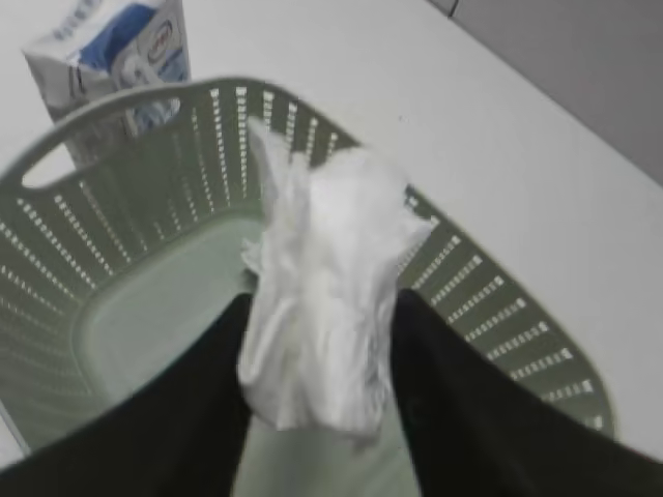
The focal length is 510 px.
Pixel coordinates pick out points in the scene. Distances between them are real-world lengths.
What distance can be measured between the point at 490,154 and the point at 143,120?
0.215 metres

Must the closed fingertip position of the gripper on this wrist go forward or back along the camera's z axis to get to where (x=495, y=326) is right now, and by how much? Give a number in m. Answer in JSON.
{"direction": "forward", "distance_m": 0.083}

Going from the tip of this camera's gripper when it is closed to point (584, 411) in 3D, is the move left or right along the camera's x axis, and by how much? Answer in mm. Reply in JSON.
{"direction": "right", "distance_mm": 89}

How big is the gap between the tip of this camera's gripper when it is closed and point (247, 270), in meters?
0.153

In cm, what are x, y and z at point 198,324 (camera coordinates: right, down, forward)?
(-6.6, 4.7, 25.0)

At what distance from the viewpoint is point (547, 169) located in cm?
32.7

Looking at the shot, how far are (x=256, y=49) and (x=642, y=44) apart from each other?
0.250m

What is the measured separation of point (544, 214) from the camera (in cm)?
30.5

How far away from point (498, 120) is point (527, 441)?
31.1cm

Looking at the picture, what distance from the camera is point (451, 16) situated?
0.412 m

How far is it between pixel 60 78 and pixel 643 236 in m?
0.317

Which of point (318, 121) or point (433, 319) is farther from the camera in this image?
point (318, 121)

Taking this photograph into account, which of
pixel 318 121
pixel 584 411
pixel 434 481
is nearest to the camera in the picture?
pixel 434 481

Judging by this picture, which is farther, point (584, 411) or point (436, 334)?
point (584, 411)

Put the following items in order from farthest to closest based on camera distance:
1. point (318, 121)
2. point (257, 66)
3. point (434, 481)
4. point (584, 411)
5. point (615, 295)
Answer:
point (257, 66)
point (615, 295)
point (318, 121)
point (584, 411)
point (434, 481)

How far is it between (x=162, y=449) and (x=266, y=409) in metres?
0.040

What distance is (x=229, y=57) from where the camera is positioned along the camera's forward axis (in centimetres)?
34.6

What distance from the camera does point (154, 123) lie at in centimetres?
21.6

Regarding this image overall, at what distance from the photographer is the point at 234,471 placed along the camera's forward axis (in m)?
0.095

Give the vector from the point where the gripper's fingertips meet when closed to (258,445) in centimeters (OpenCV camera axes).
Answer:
(-3.2, 7.0, 10.5)

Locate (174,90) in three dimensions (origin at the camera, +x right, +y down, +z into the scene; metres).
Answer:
(-0.066, -0.058, 0.212)

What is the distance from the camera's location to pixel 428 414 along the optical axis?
91 millimetres

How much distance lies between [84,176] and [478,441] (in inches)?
7.46

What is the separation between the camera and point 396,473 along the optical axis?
225mm

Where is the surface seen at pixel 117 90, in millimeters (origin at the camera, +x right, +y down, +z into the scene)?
(-85, -55, 202)

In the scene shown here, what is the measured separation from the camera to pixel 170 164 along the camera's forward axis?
234 millimetres

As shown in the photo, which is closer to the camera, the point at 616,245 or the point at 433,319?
the point at 433,319
